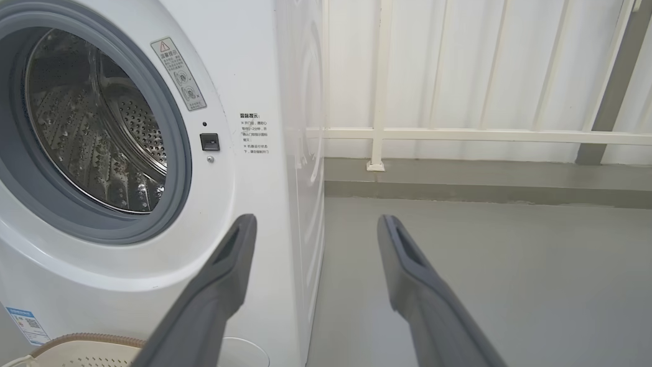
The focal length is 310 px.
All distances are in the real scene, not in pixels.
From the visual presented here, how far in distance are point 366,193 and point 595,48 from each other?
34.50 inches

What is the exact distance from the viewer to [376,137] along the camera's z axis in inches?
44.78

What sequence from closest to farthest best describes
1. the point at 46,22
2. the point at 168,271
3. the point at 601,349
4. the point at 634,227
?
the point at 46,22 → the point at 168,271 → the point at 601,349 → the point at 634,227

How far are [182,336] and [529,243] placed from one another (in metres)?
1.037

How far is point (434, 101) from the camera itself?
1097 mm

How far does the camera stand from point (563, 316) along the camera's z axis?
67.0cm

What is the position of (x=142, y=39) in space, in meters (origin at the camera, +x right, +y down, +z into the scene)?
(-0.193, -0.151, 0.300)

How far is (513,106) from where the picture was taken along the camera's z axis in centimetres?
109.9

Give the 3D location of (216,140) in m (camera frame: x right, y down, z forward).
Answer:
(-0.127, -0.050, 0.345)

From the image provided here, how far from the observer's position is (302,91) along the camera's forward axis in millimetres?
403

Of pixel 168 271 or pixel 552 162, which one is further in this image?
pixel 552 162

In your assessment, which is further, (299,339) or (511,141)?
(511,141)

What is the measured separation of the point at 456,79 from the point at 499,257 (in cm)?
60.3

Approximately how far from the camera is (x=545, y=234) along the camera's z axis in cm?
92.9

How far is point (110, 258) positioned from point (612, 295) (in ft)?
3.372

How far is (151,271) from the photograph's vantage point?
458mm

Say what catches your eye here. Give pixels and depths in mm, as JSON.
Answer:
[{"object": "white railing", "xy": [469, 133], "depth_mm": 1104}, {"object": "low kerb", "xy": [500, 183], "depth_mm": 1086}]

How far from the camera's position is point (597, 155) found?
46.02 inches
